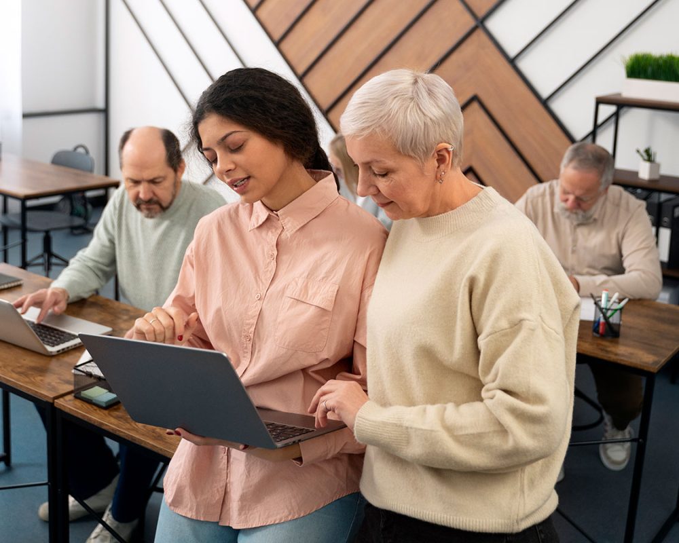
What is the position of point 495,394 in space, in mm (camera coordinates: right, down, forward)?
(228, 179, 1258)

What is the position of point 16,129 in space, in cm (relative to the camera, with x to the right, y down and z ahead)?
(-252, -111, 671)

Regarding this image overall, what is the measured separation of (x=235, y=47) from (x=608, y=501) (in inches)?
175

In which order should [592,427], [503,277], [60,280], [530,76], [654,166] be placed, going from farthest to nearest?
[530,76] → [654,166] → [592,427] → [60,280] → [503,277]

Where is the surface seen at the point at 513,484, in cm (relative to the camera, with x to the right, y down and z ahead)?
(27, 33, 134)

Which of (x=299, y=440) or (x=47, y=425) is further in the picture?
(x=47, y=425)

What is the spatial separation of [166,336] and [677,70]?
359 cm

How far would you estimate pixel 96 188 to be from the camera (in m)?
4.88

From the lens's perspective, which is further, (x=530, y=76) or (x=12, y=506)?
(x=530, y=76)

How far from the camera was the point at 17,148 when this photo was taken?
6.76 meters

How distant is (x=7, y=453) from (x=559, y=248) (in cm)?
233

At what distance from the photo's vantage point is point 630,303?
3.08m

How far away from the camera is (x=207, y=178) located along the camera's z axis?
21.6 feet

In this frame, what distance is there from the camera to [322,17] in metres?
6.02

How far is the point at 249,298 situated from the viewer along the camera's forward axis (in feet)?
5.37

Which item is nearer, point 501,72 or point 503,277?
point 503,277

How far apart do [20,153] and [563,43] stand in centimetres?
418

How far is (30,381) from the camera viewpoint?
2170 millimetres

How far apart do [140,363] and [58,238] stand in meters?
5.26

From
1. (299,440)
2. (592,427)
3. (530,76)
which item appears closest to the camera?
(299,440)

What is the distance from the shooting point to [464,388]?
1349mm

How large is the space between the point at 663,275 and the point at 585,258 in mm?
1005

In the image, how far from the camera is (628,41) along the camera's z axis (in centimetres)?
491
